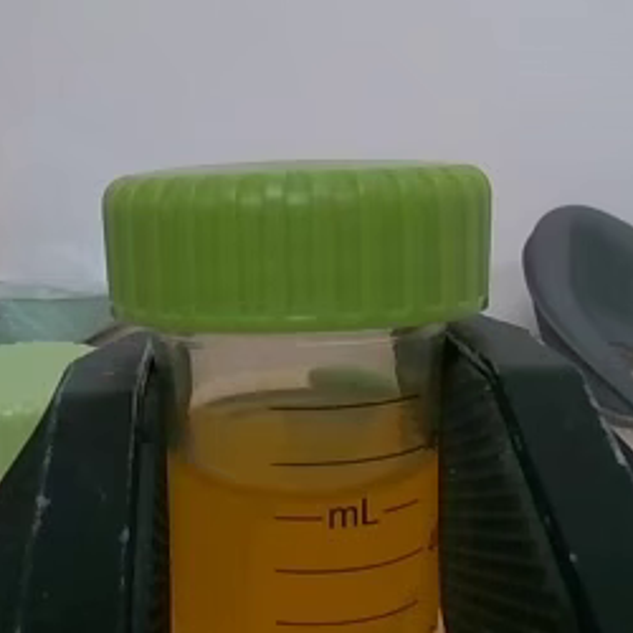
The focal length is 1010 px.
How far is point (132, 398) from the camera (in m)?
0.081
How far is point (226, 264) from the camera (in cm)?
8.1
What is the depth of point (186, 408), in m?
0.089
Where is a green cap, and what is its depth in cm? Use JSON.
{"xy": [277, 244], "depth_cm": 7.9}
